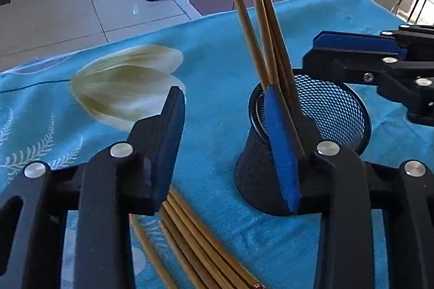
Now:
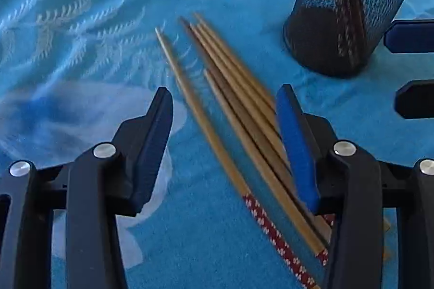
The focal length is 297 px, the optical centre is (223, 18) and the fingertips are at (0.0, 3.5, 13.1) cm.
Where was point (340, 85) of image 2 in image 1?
[287, 222]
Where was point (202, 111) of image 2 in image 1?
[158, 258]
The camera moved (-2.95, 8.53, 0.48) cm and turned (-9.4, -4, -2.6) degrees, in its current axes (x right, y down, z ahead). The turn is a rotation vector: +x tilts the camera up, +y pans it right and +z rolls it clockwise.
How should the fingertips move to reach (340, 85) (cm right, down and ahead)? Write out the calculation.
In image 1: (287, 222)
Lens distortion: too large to triangulate
Estimated depth ≈ 21.4 cm
Right of the camera ≈ 9.1 cm
Down from the camera ≈ 5.3 cm
Offset = (right, down, depth) − fingertips = (9.1, 5.3, 21.4) − (0.0, 3.5, 13.1) = (9.1, 1.8, 8.3) cm
If I closed now, would that point be between the fingertips? no
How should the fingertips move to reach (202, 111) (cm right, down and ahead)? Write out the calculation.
In image 1: (158, 258)
Lens distortion: too large to triangulate
Estimated depth ≈ 18.6 cm
Right of the camera ≈ -1.4 cm
Down from the camera ≈ 6.1 cm
Offset = (right, down, depth) − fingertips = (-1.4, 6.1, 18.6) − (0.0, 3.5, 13.1) = (-1.4, 2.6, 5.5) cm
If I closed now, would that point be between the fingertips? no
